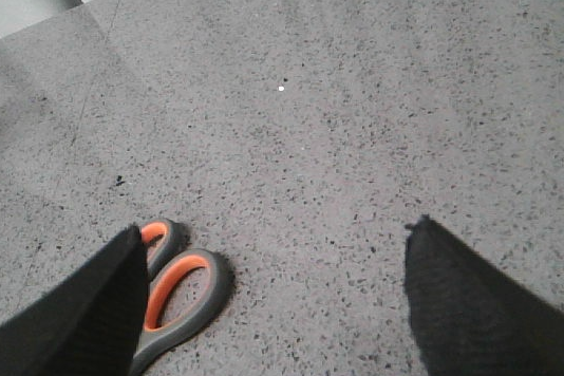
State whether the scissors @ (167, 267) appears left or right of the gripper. left
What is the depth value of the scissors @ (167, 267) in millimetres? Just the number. 272
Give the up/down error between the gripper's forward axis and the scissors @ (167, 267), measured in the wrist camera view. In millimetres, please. 96 down
